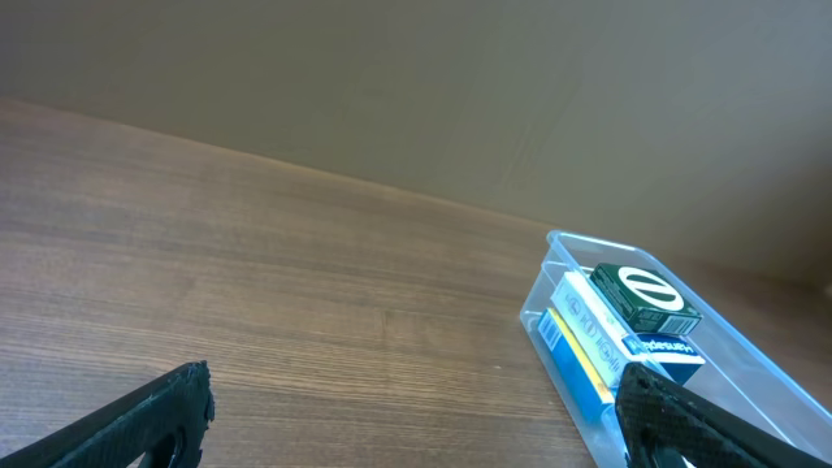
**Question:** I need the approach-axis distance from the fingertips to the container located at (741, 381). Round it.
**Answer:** 0.17 m.

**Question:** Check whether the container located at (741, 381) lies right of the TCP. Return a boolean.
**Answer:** True

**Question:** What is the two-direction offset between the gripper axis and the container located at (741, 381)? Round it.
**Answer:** Right by 0.25 m, down by 0.17 m.

